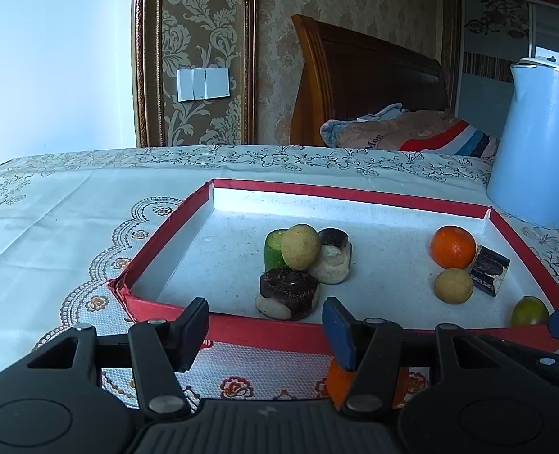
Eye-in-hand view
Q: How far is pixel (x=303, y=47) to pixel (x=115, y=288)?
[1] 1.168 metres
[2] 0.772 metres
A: 1
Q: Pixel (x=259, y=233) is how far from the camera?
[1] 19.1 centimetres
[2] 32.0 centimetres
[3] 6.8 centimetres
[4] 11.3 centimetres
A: 2
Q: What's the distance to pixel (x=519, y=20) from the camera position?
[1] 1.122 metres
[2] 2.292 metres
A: 2
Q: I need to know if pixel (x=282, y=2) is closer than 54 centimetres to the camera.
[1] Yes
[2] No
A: 2
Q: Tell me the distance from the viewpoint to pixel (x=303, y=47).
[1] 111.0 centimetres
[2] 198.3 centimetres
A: 1
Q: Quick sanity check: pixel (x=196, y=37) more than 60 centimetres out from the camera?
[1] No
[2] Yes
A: 2
